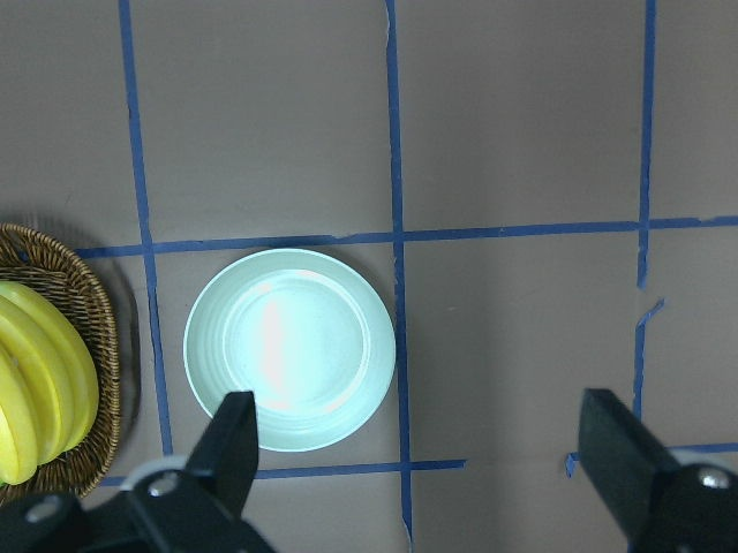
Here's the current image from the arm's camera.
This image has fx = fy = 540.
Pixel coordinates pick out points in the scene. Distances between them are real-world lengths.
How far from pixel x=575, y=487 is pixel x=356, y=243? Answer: Approximately 34.1 cm.
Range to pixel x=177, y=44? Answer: 48.8 cm.
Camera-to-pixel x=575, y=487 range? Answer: The camera is 56.1 cm from pixel x=575, y=487.
